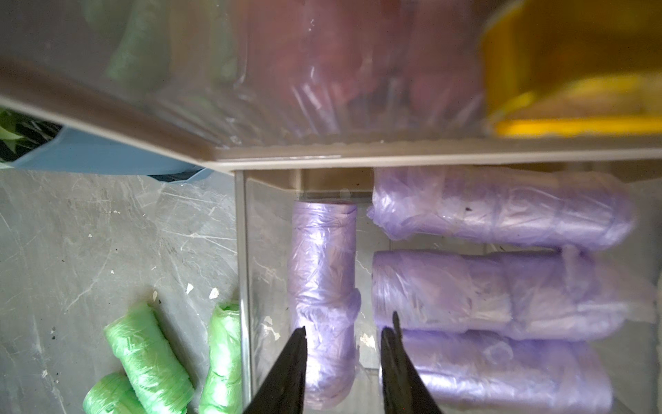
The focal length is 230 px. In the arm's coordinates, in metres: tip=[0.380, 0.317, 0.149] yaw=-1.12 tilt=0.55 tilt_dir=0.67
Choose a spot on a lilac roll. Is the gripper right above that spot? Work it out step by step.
Lilac roll: pixel (486, 204)
Going straight down, the gripper lands at: (358, 273)
Gap right in the image ≈ 0.063 m
Gap up in the image ≈ 0.053 m
Image right, in the arm's axes = (cos(yaw), sin(yaw)) = (cos(-1.12), sin(-1.12)) = (0.436, -0.900)
Image up, in the arm's axes = (-sin(yaw), cos(yaw)) = (0.900, 0.436)
Move = gap right × image right + gap up × image up = 0.063 × (0.436, -0.900) + 0.053 × (0.900, 0.436) = (0.075, -0.034) m
New position = tip + move = (0.380, 0.317) + (0.075, -0.034) = (0.455, 0.283) m
Distance to move = √(0.075² + (-0.034)²) = 0.082 m
Lined up (within 0.02 m)? 0.082 ≥ 0.02, so no
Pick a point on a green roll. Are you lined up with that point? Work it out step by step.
Green roll: pixel (157, 374)
Going straight down, the gripper lands at: (358, 273)
Gap right in the image ≈ -0.197 m
Gap up in the image ≈ -0.093 m
Image right, in the arm's axes = (cos(yaw), sin(yaw)) = (cos(-1.12), sin(-1.12)) = (0.436, -0.900)
Image up, in the arm's axes = (-sin(yaw), cos(yaw)) = (0.900, 0.436)
Move = gap right × image right + gap up × image up = -0.197 × (0.436, -0.900) + (-0.093) × (0.900, 0.436) = (-0.170, 0.137) m
New position = tip + move = (0.380, 0.317) + (-0.170, 0.137) = (0.210, 0.454) m
Distance to move = √((-0.170)² + 0.137²) = 0.218 m
Lined up (within 0.02 m)? 0.218 ≥ 0.02, so no
